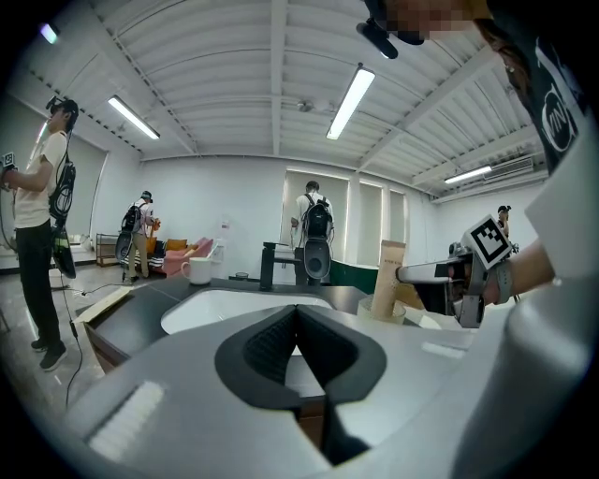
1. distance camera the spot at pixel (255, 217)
280 cm
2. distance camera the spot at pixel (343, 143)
238 cm
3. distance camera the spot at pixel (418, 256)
340 cm
